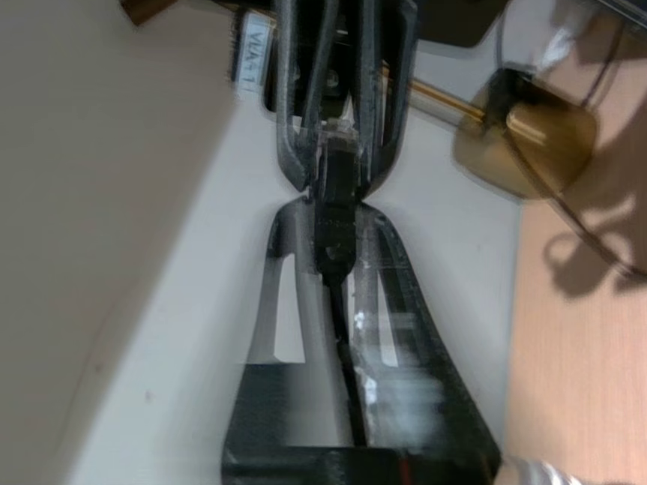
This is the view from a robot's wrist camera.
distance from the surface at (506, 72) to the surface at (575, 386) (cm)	35.4
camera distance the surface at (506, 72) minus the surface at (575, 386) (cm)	12.0
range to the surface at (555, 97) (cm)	56.7
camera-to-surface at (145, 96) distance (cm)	51.6
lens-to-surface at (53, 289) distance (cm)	41.6
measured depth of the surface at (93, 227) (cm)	44.8
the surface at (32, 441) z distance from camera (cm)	37.3
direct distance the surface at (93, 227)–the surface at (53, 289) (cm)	6.9
